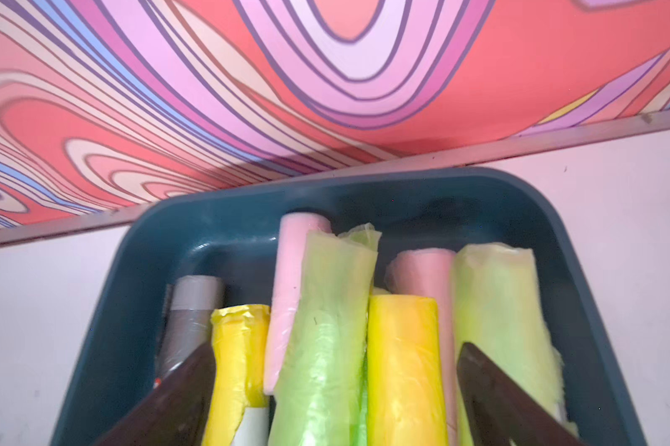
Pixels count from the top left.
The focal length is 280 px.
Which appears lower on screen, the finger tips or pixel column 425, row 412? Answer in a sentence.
In the image, pixel column 425, row 412 appears lower than the finger tips.
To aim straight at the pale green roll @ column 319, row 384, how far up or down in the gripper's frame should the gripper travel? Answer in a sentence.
Relative to where the jaws point in the wrist view, the pale green roll @ column 319, row 384 is 7.4 centimetres down.
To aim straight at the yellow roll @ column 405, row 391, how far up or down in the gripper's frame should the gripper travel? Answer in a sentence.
Relative to where the jaws point in the wrist view, the yellow roll @ column 405, row 391 is 6.9 centimetres down.
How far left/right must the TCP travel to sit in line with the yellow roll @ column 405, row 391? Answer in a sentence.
For the fingers to line up with the yellow roll @ column 405, row 391, the hand should shift 3.8 centimetres to the right.
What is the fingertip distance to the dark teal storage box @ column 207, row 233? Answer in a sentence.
Measured from the fingertips, the dark teal storage box is 24.5 centimetres away.
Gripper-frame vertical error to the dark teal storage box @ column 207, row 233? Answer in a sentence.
In the end effector's frame, the vertical correction needed to align with the dark teal storage box @ column 207, row 233 is 7.6 centimetres down.
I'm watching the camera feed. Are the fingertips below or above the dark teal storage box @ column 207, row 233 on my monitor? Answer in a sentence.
In the photo, the fingertips are below the dark teal storage box @ column 207, row 233.
